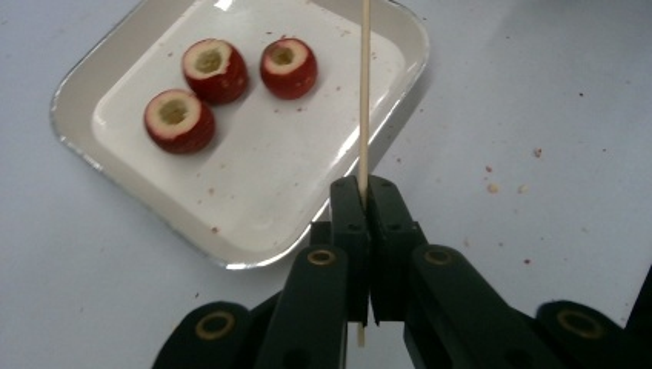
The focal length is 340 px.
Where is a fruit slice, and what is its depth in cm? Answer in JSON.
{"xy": [180, 119], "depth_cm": 15.8}
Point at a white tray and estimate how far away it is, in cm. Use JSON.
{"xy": [239, 196], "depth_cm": 15.8}
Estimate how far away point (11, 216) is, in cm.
16.8
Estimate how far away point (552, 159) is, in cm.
15.5
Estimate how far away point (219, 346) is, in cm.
5.2
